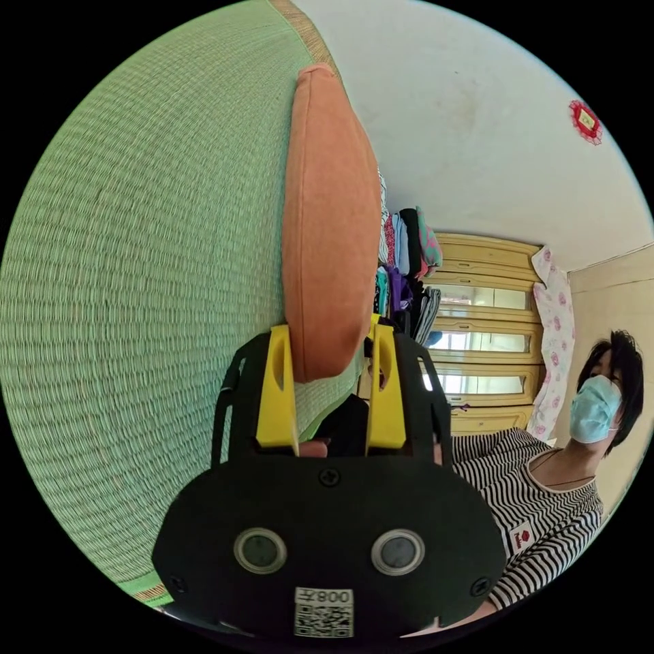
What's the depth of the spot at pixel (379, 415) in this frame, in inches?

2.8 inches

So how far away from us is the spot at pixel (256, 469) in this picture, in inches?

1.9 inches

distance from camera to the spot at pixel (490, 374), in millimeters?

1360 millimeters

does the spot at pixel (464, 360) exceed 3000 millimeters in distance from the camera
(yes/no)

no

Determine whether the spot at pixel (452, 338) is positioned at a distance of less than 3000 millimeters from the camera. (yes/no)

yes

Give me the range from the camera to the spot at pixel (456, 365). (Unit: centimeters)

145.9 centimeters

